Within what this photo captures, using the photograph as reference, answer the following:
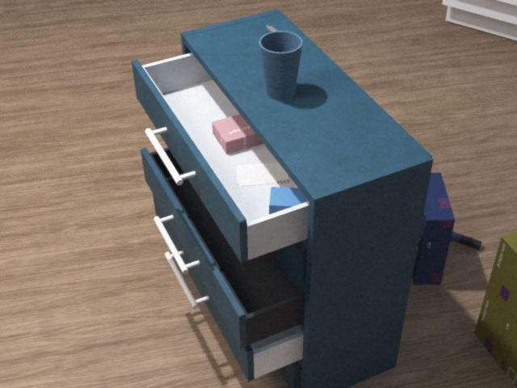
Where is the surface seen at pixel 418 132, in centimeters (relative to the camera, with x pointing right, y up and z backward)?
(44.1, 16.8, -207.2)

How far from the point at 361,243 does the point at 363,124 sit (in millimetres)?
191

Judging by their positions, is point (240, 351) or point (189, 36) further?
point (189, 36)

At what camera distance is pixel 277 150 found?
45.99 inches

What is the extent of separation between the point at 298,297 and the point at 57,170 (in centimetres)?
95.8

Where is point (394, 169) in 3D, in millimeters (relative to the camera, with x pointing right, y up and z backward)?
(204, 37, -1130)

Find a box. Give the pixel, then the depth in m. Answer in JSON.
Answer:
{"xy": [234, 134], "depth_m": 1.320}

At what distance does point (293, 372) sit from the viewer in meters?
1.394

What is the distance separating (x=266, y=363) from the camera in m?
1.334

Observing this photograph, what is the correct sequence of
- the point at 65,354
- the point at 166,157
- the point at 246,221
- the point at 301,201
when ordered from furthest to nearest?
the point at 65,354 > the point at 166,157 > the point at 301,201 > the point at 246,221

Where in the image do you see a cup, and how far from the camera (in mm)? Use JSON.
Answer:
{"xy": [280, 63], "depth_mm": 1212}

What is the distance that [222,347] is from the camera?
1542mm

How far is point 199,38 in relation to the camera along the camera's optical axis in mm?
1425

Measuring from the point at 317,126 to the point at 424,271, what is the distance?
56.5 cm

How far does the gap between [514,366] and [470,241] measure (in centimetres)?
36.3

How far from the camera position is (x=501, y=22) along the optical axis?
2.407 m

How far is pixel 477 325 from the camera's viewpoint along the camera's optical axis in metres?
1.538

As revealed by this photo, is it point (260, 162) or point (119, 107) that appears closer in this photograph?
point (260, 162)

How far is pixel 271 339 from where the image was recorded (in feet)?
4.616
